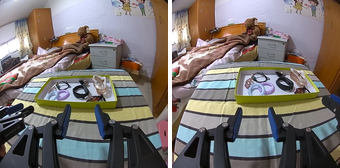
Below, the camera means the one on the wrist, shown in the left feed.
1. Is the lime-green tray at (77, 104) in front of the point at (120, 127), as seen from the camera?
No
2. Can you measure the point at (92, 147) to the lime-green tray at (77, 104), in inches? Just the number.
5.0
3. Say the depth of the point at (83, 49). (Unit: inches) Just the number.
45.7
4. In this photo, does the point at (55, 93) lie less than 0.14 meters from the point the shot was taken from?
No
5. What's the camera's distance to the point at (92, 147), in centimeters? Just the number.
13.2
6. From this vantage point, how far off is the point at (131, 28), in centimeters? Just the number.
88.7
